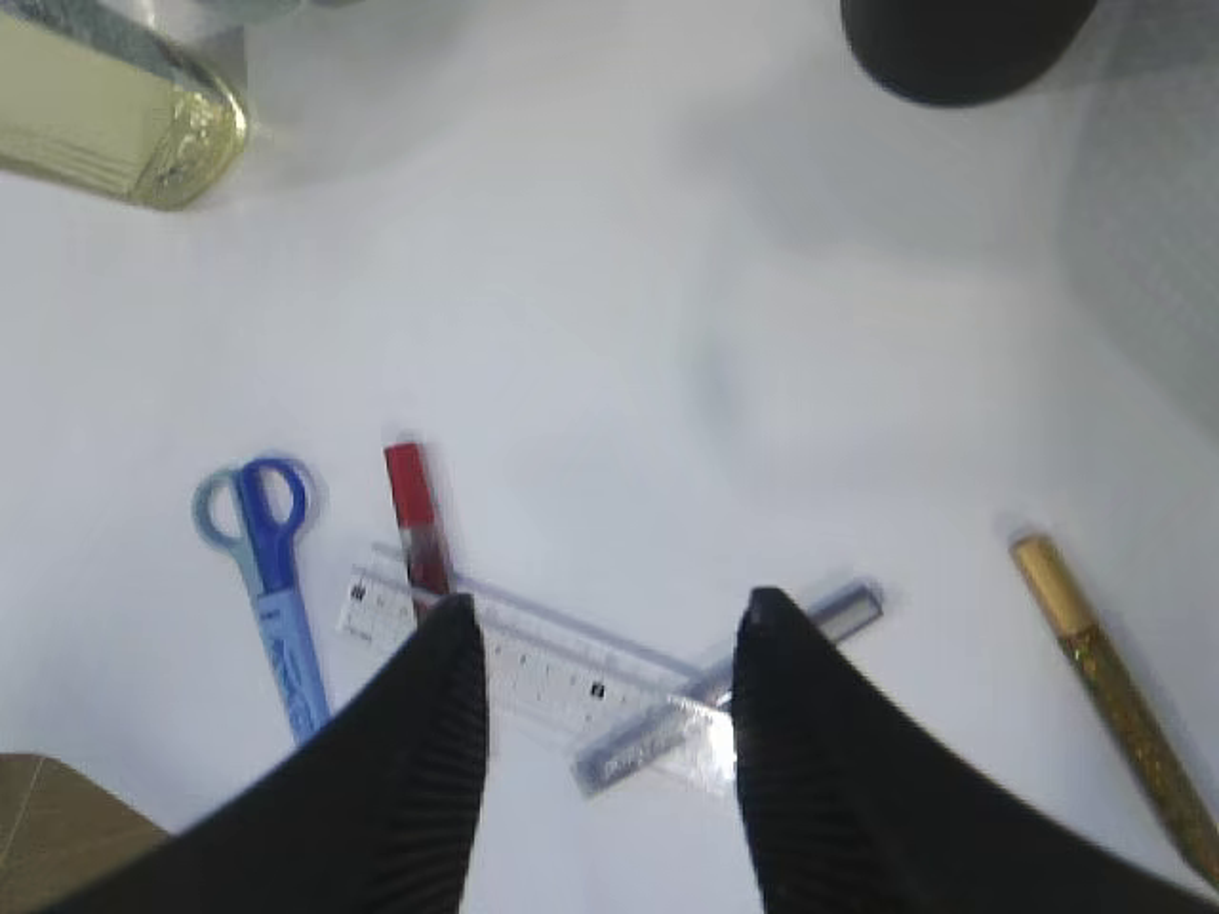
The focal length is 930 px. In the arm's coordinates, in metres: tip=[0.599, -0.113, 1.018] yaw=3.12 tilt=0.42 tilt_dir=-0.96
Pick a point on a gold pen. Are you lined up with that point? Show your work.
Gold pen: pixel (1183, 814)
Where the gripper would land: (751, 438)
Gap right in the picture ~ 0.137 m
Gap up in the picture ~ -0.114 m
Picture right, in the arm's axes = (cos(yaw), sin(yaw)) = (cos(3.12), sin(3.12)) = (-1.000, 0.022)
Picture up, in the arm's axes = (-sin(yaw), cos(yaw)) = (-0.022, -1.000)
Move = gap right * picture right + gap up * picture up = 0.137 * (-1.000, 0.022) + (-0.114) * (-0.022, -1.000) = (-0.134, 0.117) m
Target = tip + move = (0.599, -0.113) + (-0.134, 0.117) = (0.465, 0.004) m
Length of the move = sqrt((-0.134)**2 + 0.117**2) = 0.178 m
Lined up (within 0.02 m)? 0.178 >= 0.02, so no
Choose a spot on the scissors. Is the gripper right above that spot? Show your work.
Scissors: pixel (259, 547)
Where the gripper would land: (751, 438)
Gap right in the picture ~ -0.195 m
Gap up in the picture ~ -0.046 m
Picture right, in the arm's axes = (cos(yaw), sin(yaw)) = (cos(3.12), sin(3.12)) = (-1.000, 0.022)
Picture up, in the arm's axes = (-sin(yaw), cos(yaw)) = (-0.022, -1.000)
Move = gap right * picture right + gap up * picture up = -0.195 * (-1.000, 0.022) + (-0.046) * (-0.022, -1.000) = (0.196, 0.042) m
Target = tip + move = (0.599, -0.113) + (0.196, 0.042) = (0.795, -0.071) m
Length of the move = sqrt(0.196**2 + 0.042**2) = 0.200 m
Lined up (within 0.02 m)? 0.200 >= 0.02, so no
